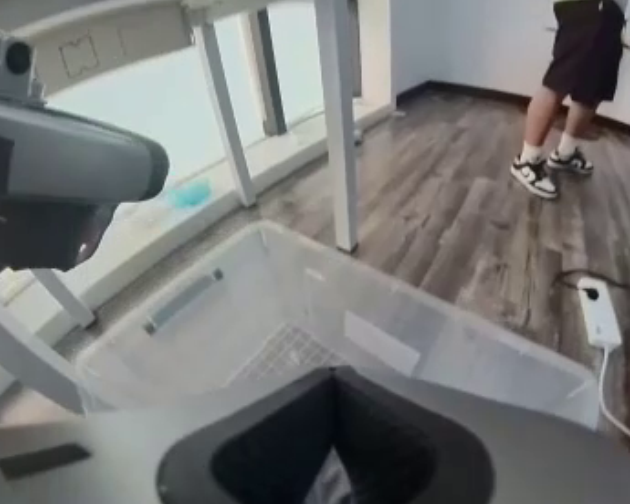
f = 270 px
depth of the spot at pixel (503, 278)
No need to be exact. 732 millimetres.
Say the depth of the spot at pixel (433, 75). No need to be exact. 2392 millimetres.
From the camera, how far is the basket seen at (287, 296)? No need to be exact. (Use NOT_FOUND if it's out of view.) 647 millimetres.
